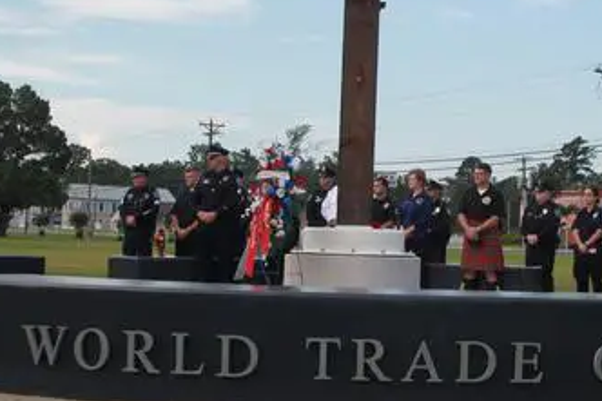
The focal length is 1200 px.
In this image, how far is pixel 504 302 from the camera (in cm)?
681

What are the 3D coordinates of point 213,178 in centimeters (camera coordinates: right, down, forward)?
(-92, -23, 1305)

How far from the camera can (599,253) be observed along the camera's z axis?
15.4 meters

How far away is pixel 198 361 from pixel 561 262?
32.8 meters

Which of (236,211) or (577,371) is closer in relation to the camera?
(577,371)

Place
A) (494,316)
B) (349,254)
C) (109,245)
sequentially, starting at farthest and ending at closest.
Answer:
(109,245)
(349,254)
(494,316)

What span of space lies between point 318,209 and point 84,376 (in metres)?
9.72

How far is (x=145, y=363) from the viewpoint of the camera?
7016mm

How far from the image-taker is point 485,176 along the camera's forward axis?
13.4m

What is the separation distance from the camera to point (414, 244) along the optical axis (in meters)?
15.5

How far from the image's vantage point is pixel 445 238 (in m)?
15.7

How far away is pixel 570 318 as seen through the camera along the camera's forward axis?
22.4 feet

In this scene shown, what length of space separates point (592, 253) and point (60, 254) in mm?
23564

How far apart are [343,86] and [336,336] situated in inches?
158

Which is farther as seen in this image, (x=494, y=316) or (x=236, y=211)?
(x=236, y=211)

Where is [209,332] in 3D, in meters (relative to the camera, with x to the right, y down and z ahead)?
(-0.51, 0.75, 6.93)

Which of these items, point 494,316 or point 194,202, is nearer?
point 494,316

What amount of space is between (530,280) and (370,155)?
5.25m

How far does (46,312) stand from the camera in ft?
24.0

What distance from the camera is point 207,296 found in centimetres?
694

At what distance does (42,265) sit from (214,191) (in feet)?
6.33

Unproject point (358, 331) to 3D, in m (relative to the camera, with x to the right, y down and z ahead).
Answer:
(0.32, 0.74, 6.77)

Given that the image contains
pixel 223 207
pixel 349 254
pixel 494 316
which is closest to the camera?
pixel 494 316
